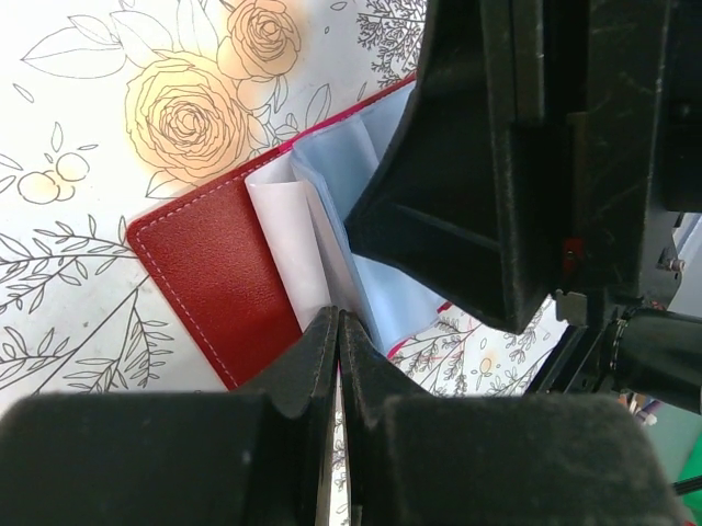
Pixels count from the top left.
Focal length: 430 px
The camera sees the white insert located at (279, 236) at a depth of 14.8 cm.
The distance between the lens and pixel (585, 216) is 8.3 cm.
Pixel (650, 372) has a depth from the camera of 28.0 cm.
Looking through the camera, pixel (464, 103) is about 10.2 cm away.
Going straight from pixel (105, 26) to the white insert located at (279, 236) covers 8.0 cm.
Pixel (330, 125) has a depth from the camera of 15.9 cm.
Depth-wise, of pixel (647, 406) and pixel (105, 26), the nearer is pixel (105, 26).
